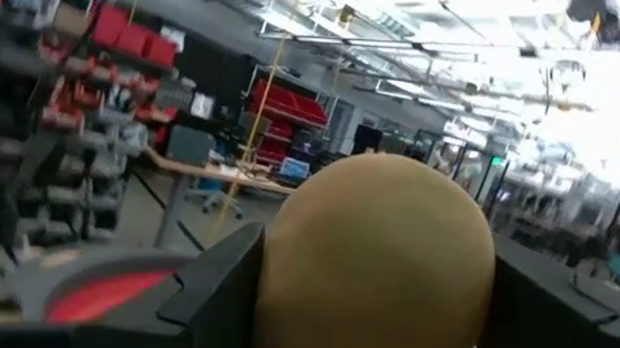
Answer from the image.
Is distance camera to the point at (397, 196) smaller than 10 centimetres? Yes or no?
Yes.
Need the farther of the point at (362, 103) and the point at (474, 254) from the camera. Use a full sentence.
Of the point at (362, 103) and the point at (474, 254), the more distant from the viewpoint is the point at (362, 103).
So which is further, the point at (171, 224) or the point at (379, 159)? Use a full sentence.
Checking the point at (171, 224) against the point at (379, 159), the farther from the camera turns out to be the point at (171, 224).
Please report the distance between the lens and the point at (358, 230). Answer in cm. Use a full sentence.
The distance between the camera and the point at (358, 230) comes out to 7.9 centimetres.
